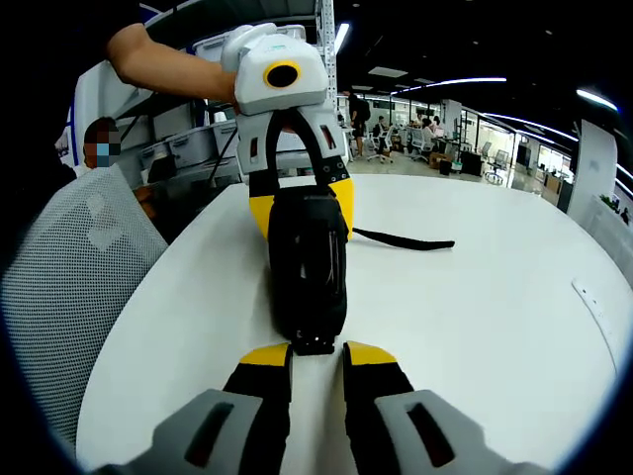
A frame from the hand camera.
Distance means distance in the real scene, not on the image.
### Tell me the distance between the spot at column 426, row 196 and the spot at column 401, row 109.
Looks like 626.3 centimeters.

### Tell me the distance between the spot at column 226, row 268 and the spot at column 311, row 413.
Looks like 15.9 centimeters.

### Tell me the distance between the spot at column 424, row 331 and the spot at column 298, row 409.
Looks like 10.1 centimeters.

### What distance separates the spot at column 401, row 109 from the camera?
Somewhere near 481.9 centimeters.

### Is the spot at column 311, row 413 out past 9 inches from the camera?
No.

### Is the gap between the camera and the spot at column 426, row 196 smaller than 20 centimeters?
No.

